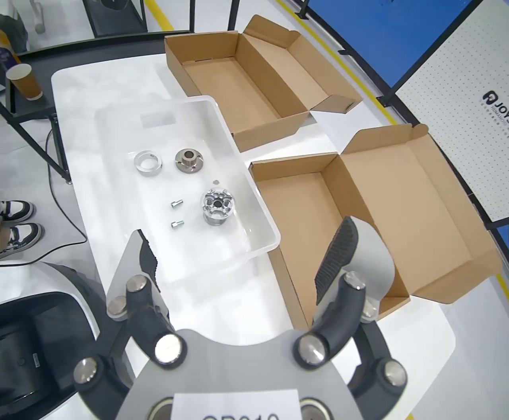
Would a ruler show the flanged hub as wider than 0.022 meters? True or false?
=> True.
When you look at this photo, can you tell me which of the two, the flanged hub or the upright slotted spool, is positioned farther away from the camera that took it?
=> The flanged hub.
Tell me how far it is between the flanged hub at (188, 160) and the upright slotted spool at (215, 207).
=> 0.127 meters.
